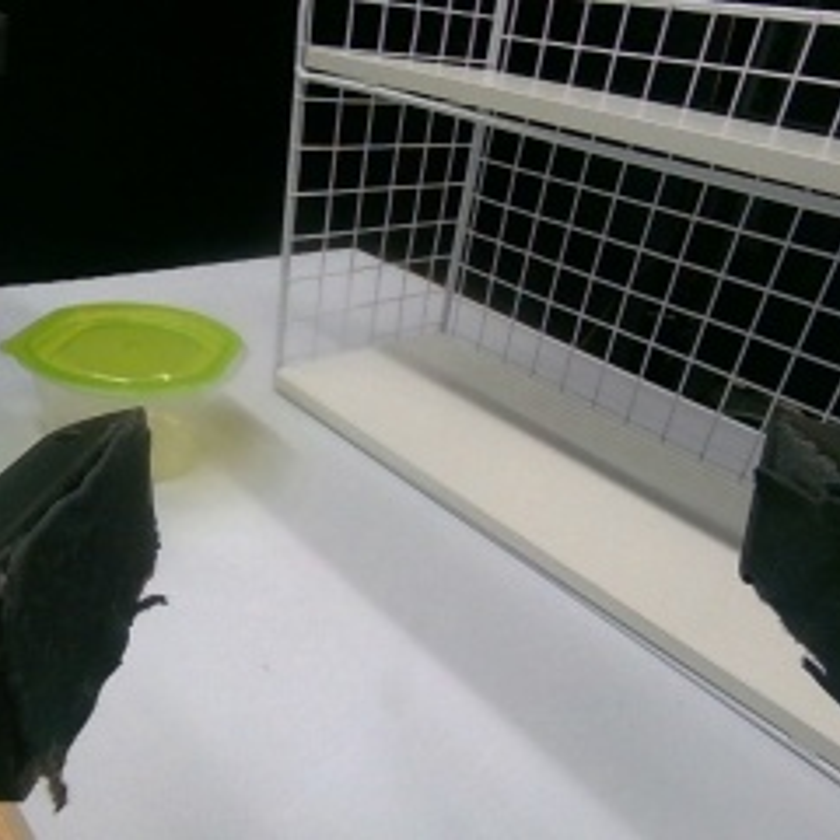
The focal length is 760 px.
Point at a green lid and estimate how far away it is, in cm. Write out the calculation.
Position in the image: (110, 348)
Endpoints: (8, 351), (239, 351)
Size in the image = 239 - 8 = 231 px
Real size ≈ 10.6 cm
Distance from the camera = focal length · real size / size in the image = 760 · 10.6 / 231 = 34.9 cm
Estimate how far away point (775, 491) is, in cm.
8.7
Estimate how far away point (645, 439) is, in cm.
46.1
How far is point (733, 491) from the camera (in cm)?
41.9
